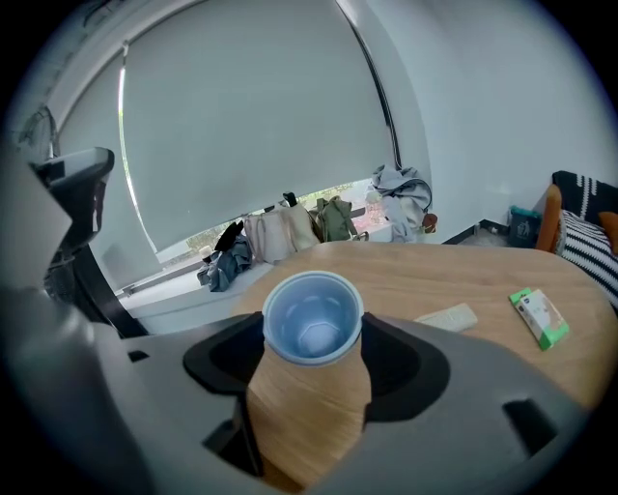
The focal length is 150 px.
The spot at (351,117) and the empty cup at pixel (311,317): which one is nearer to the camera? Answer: The empty cup at pixel (311,317).
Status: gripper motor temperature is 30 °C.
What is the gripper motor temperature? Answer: The gripper motor temperature is 30 °C.
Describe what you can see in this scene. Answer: A gripper with black fingertips holds a pale blue cup above a wooden table, where a pale rectangular object and a green and white package are lying. Behind the table, bags and clothing sit along the ledge of a large window with its blind mostly lowered. On the right there is a seat with a black and white striped cushion.
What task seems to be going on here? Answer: The gripper seems to be picking up or moving a cup over the table.
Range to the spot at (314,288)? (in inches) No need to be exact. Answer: 4 inches.
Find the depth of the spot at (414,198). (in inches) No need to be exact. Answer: 25 inches.
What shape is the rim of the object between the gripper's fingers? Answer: Round, like a circle.
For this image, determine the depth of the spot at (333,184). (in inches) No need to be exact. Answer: 33 inches.
